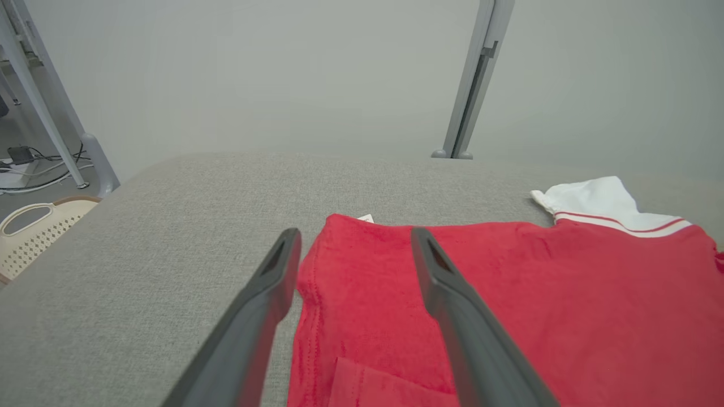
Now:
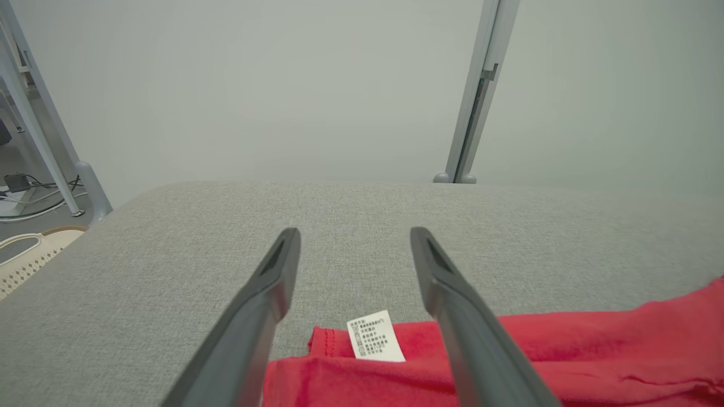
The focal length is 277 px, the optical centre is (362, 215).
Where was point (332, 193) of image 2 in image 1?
[335, 164]
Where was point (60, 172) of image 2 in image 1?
[63, 144]
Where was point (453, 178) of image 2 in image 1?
[451, 155]
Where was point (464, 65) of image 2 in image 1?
[465, 41]
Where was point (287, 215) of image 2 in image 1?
[293, 184]
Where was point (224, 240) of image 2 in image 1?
[238, 204]
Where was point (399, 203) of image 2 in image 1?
[397, 175]
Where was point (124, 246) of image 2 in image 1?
[147, 209]
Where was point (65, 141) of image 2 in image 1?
[70, 113]
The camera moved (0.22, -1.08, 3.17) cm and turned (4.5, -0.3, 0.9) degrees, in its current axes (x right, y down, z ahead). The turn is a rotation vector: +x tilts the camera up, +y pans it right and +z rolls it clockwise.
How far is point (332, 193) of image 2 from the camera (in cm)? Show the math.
In image 1: (335, 164)
Lens distortion: small
With the camera's turn undone = (335, 164) rotated by (-4.5, 0.3, -0.9) degrees = (336, 187)
Parallax in y = 187 - 193 = -6 px, too small to triangulate
Estimated depth ≈ 37.9 cm
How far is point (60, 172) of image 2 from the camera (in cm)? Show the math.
In image 1: (63, 144)
Lens distortion: too large to triangulate
Estimated depth ≈ 85.5 cm
